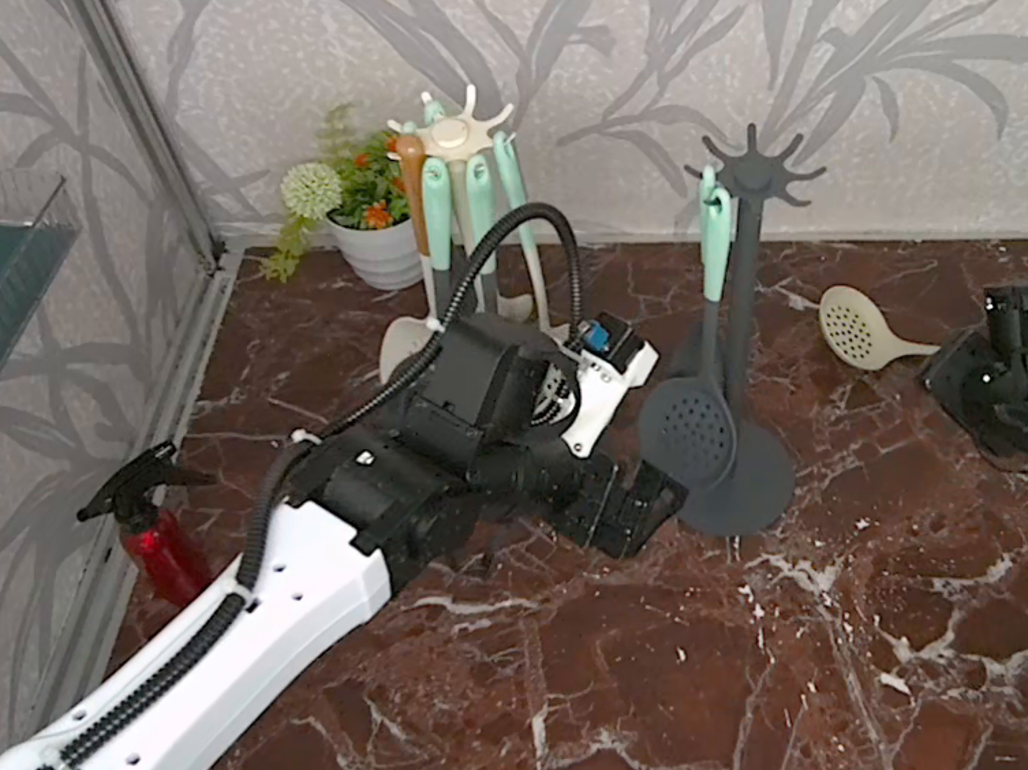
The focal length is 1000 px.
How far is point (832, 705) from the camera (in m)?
0.875
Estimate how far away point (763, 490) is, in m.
1.019
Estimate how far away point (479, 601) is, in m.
0.937
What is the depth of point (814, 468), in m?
1.032
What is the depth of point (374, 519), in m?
0.512
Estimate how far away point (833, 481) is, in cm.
101.8
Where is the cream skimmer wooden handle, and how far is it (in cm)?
(412, 148), 72.7 cm
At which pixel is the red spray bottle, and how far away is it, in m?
(133, 497), 0.834 m
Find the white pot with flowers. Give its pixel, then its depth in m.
(365, 216), 1.097 m
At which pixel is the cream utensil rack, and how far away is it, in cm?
(460, 137), 74.3 cm
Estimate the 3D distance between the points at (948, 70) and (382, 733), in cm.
87.1
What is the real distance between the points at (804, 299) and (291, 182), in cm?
58.5
